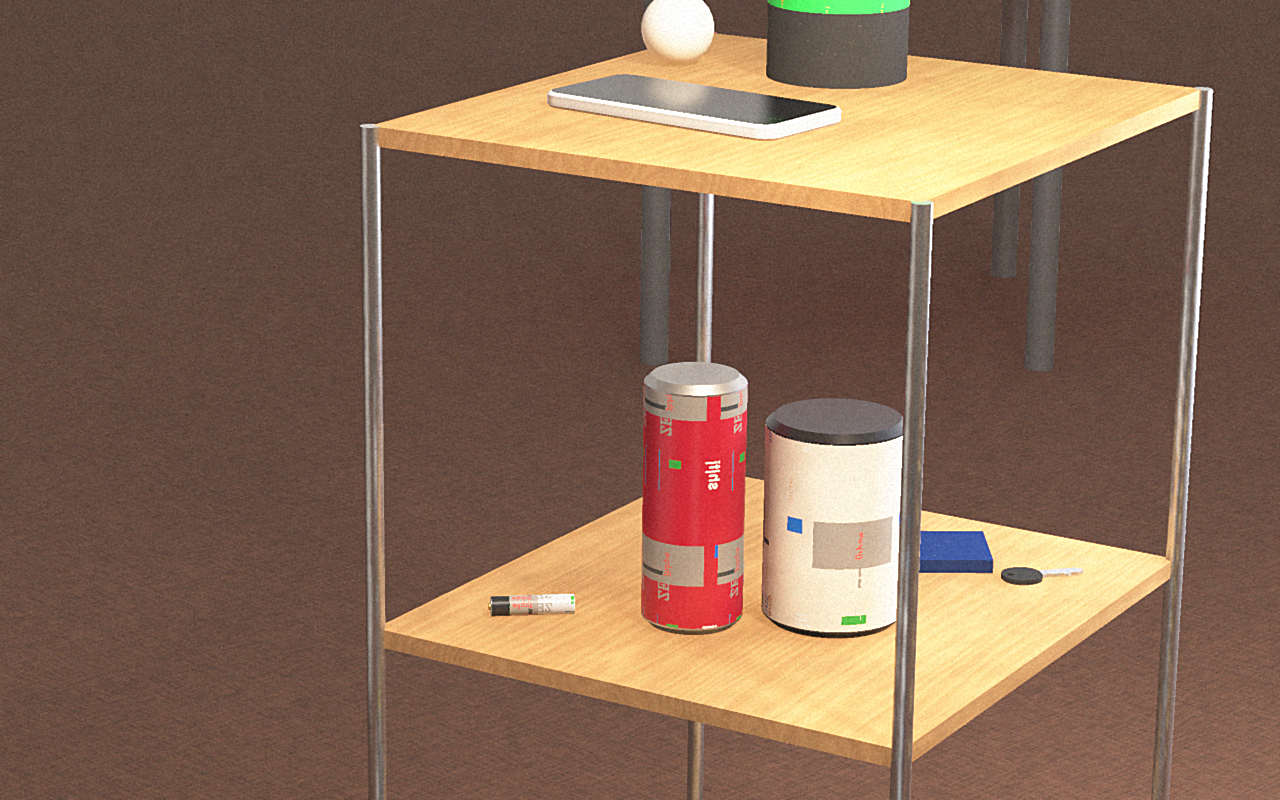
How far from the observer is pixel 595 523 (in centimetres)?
186.1

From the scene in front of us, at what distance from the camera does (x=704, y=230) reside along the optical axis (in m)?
1.919

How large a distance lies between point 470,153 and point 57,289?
196.1 centimetres

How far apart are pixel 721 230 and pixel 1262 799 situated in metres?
1.689

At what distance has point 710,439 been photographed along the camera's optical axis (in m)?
1.654

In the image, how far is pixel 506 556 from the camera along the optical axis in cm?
265.1

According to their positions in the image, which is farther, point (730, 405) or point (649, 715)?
point (649, 715)

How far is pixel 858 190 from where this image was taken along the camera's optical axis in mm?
1488

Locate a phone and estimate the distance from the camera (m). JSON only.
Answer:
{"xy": [695, 107], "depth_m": 1.631}

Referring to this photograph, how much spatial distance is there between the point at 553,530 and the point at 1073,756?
0.608m

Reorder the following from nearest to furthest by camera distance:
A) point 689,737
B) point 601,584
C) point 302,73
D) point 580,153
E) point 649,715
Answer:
1. point 580,153
2. point 601,584
3. point 689,737
4. point 649,715
5. point 302,73

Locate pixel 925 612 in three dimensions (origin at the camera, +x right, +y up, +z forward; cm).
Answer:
(15.1, -11.2, 172.4)

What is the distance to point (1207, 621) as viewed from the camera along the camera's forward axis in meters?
2.522

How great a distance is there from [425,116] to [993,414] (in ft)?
4.901

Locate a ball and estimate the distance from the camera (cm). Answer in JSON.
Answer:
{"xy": [677, 30], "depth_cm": 176.7}

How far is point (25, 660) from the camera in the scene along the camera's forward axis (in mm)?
2410

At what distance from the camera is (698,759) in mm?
2012

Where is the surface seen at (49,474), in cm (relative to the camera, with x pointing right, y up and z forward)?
(-51.5, -6.5, 284.8)
